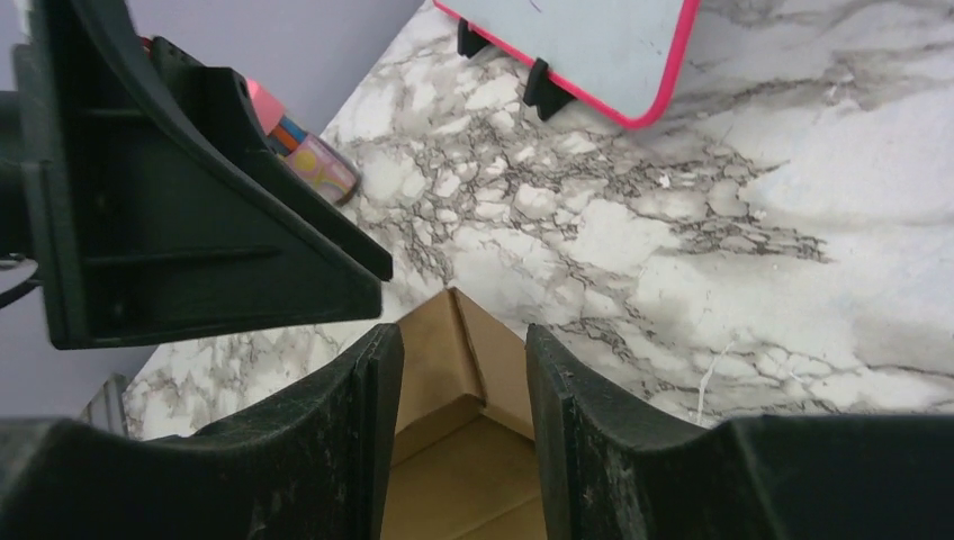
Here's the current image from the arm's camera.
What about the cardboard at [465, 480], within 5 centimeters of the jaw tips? No.
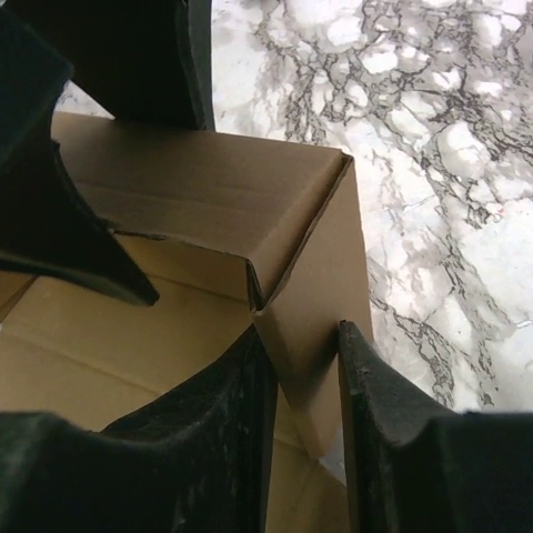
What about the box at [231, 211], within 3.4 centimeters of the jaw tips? No.
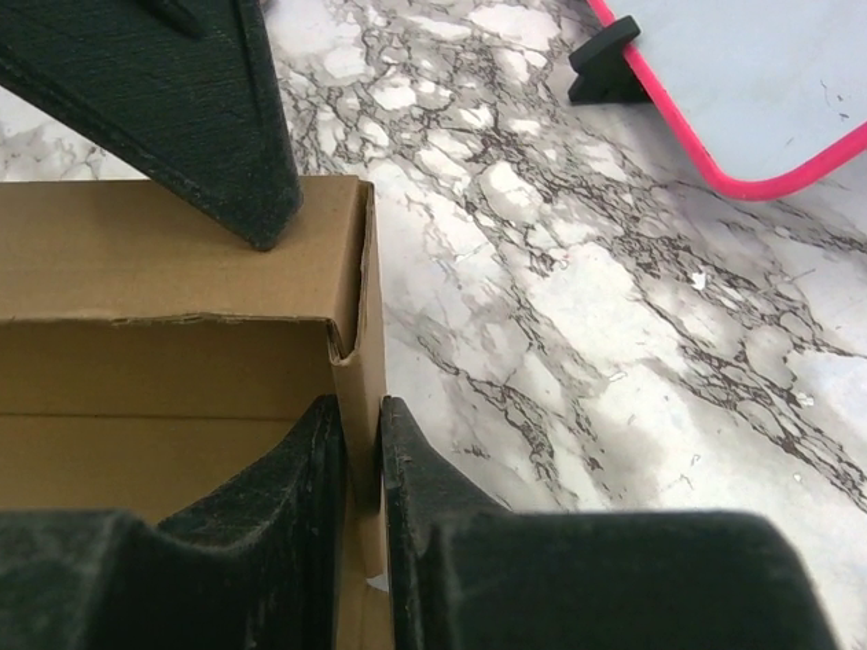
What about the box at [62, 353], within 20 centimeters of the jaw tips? Yes.
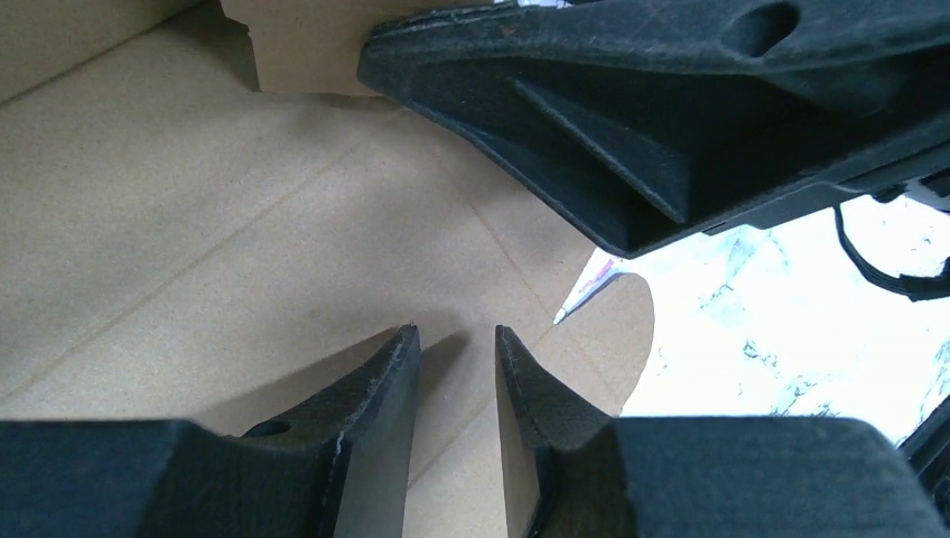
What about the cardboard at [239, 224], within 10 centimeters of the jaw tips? Yes.
